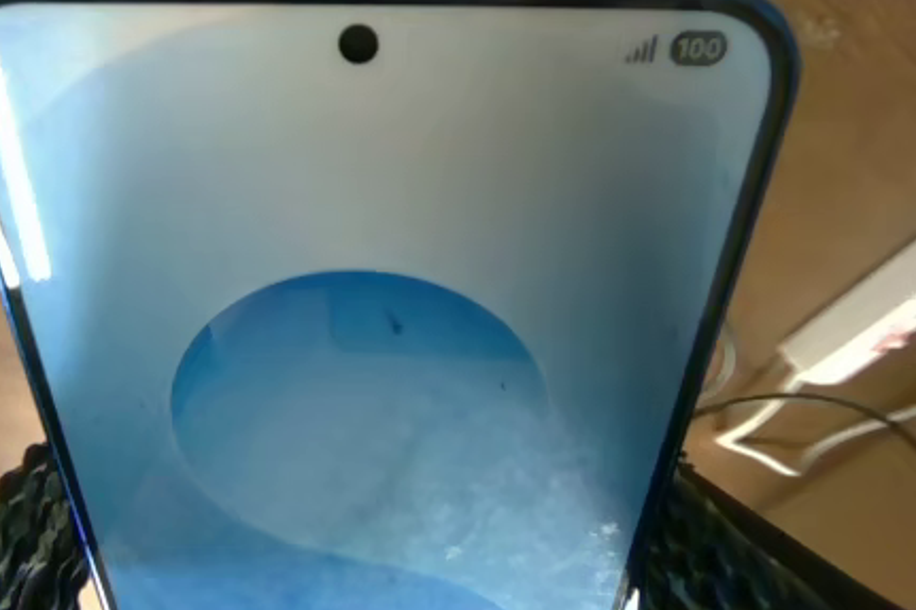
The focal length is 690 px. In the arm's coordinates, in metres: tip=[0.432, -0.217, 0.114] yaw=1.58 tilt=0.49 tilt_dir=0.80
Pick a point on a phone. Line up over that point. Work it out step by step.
Phone: pixel (364, 196)
Going straight down, the gripper lands at: (370, 492)
Error right in the picture ≈ 0.002 m
Error up in the picture ≈ 0.046 m
Picture right, in the arm's axes = (cos(yaw), sin(yaw)) = (cos(1.58), sin(1.58)) = (-0.009, 1.000)
Picture up, in the arm's axes = (-sin(yaw), cos(yaw)) = (-1.000, -0.009)
Move = error right * picture right + error up * picture up = 0.002 * (-0.009, 1.000) + 0.046 * (-1.000, -0.009) = (-0.046, 0.002) m
Target = tip + move = (0.432, -0.217) + (-0.046, 0.002) = (0.386, -0.215) m
Length of the move = sqrt((-0.046)^2 + 0.002^2) = 0.046 m
Lined up before the move (within 0.02 m)? 0.046 >= 0.02, so no
